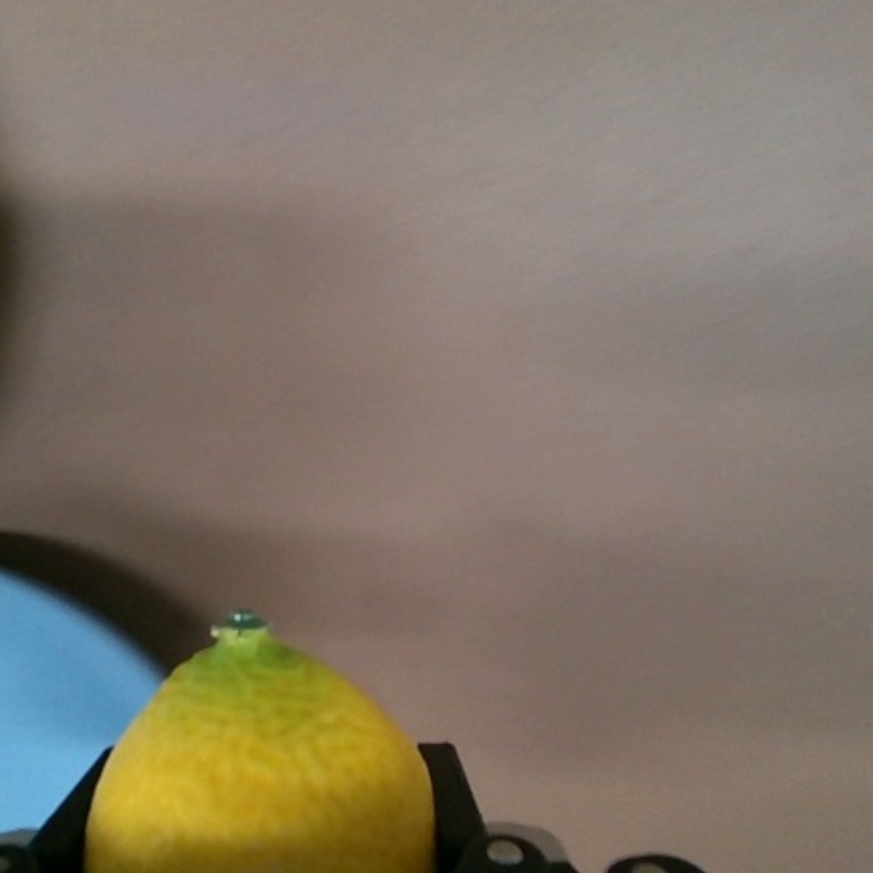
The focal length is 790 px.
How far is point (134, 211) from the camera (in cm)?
20.7
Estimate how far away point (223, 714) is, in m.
0.122
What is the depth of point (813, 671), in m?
0.246
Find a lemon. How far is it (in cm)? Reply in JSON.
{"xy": [259, 819], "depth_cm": 10.8}
